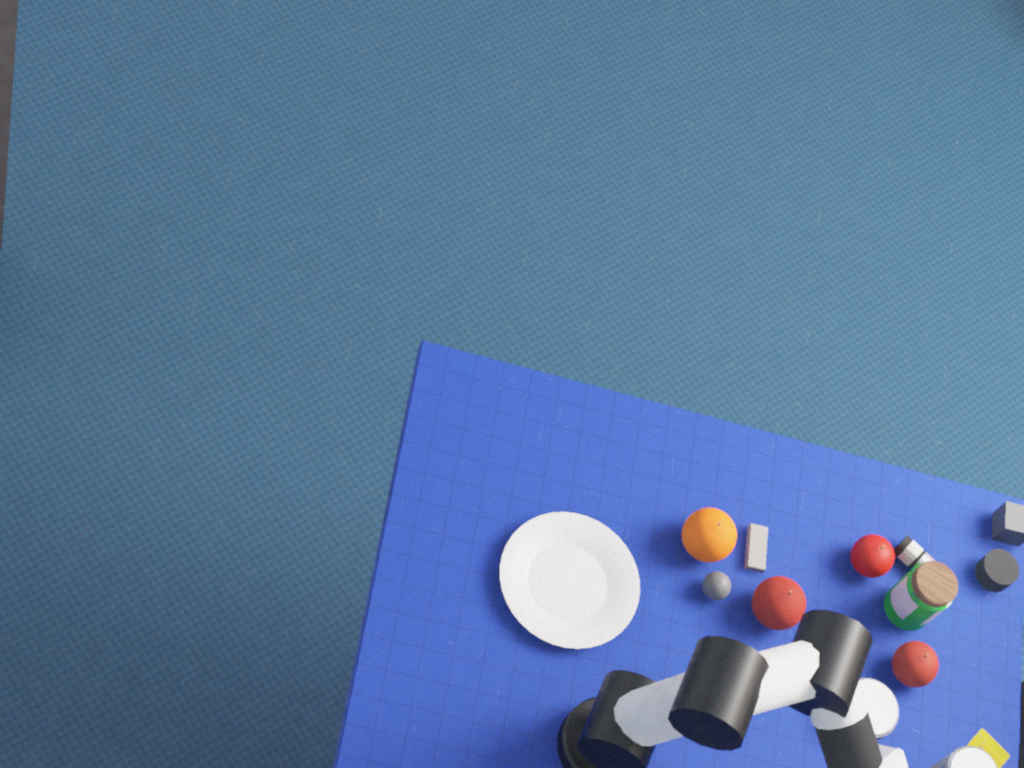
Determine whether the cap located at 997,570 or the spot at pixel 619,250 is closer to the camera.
the cap located at 997,570
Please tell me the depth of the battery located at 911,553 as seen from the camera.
about 2.89 m
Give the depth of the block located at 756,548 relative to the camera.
about 2.85 m
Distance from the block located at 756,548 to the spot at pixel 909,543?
about 0.23 m
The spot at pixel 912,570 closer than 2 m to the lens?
no
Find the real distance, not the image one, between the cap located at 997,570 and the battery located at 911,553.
about 0.13 m
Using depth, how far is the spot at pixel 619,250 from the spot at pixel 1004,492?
about 0.86 m
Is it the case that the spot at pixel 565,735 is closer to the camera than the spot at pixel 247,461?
yes
